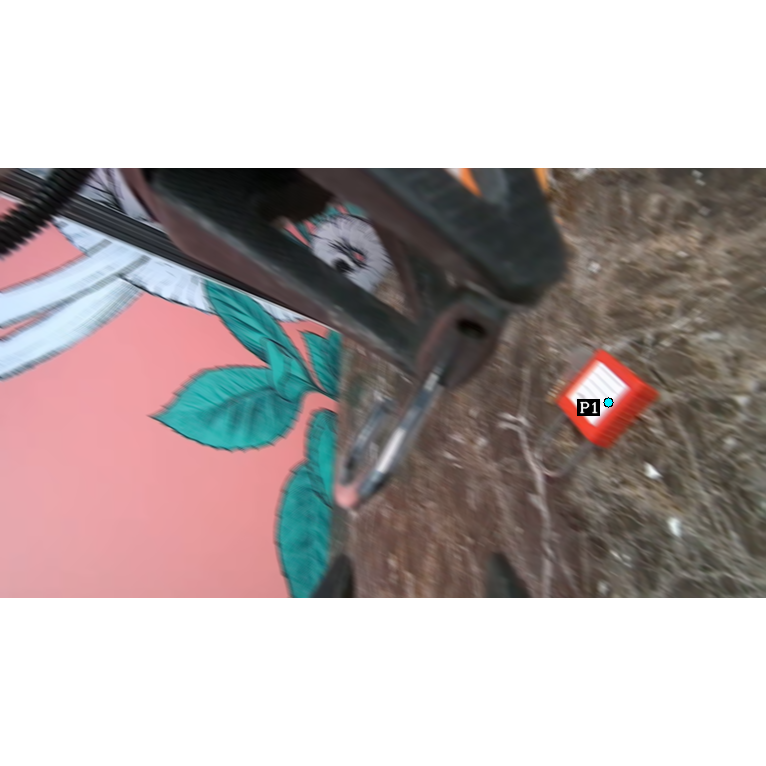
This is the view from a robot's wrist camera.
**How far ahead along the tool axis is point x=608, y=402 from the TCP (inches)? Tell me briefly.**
Approx. 5.0 inches.

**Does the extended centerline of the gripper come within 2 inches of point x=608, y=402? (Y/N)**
N

